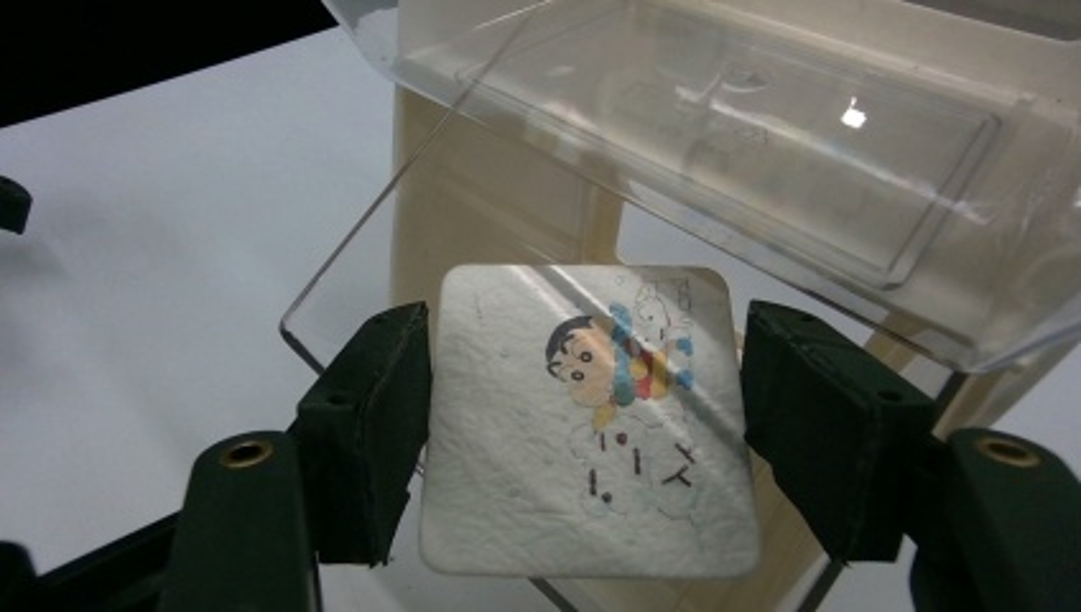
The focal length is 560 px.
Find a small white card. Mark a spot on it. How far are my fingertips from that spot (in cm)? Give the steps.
Where the fingertips would meet: pixel (583, 337), depth ≈ 11.2 cm
Small white card: pixel (587, 473), depth ≈ 8.3 cm
Ahead = object depth - fingertip depth = 8.3 - 11.2 = -2.9 cm
Right of the fingertips ≈ -0.2 cm
Down from the fingertips ≈ 1.9 cm
Distance = √(ahead² + right² + down²) = √((-2.9)² + (-0.2)² + 1.9²) = 3.5 cm
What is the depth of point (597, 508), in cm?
8.1
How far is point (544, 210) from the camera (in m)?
0.221
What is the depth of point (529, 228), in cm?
21.9
